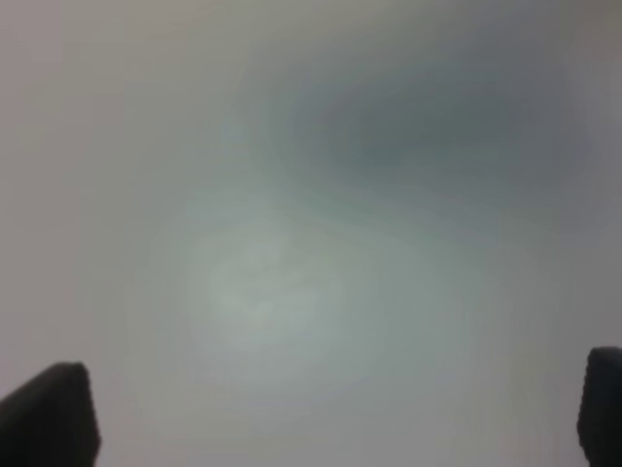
What's the camera's distance to the surface at (542, 404), in millimetres? No need to be exact.
=> roughly 326 mm
Tell me the distance from the camera to the surface at (404, 246). Give it in millimetres. No need to be exact.
=> roughly 322 mm
Depth to the surface at (466, 235), please. Give it in millimetres. No need to be exact.
=> roughly 318 mm
I'm wondering how far the surface at (542, 404) is from the surface at (161, 107). Give it in millimetres. No need to be exact.
=> roughly 266 mm
Quick one: depth of the surface at (388, 329), in millimetres? No need to be exact.
=> roughly 329 mm
Depth estimate for the surface at (562, 424), please. Give it in millimetres. No need to be exact.
=> roughly 326 mm
